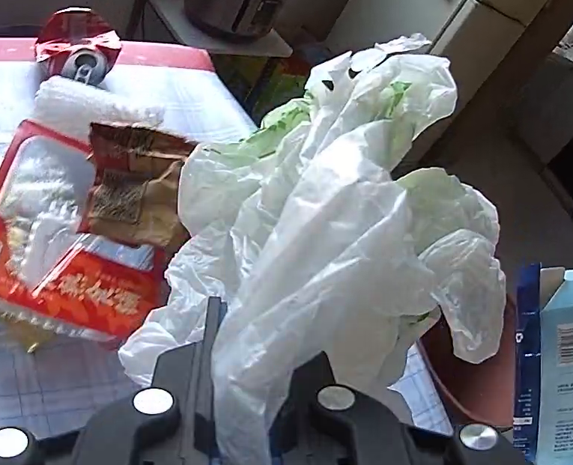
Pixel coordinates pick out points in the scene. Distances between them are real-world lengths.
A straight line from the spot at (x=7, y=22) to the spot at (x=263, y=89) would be 869mm long.
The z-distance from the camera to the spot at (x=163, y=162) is 280mm.
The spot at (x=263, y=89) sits 1483mm from the camera.
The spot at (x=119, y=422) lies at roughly 71mm from the camera.
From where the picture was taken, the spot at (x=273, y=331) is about 88mm away.
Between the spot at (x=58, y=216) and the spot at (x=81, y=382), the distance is 120mm.
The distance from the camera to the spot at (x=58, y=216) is 266mm.
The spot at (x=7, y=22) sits 1117mm from the camera.
